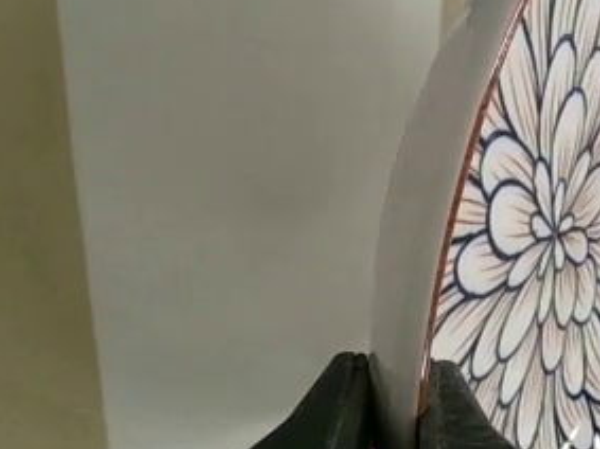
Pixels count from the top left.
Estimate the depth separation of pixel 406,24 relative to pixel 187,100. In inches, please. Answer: 2.2
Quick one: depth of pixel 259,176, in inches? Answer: 8.7
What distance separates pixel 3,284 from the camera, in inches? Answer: 6.9
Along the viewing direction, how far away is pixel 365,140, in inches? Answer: 9.8
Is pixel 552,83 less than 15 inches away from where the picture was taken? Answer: Yep.
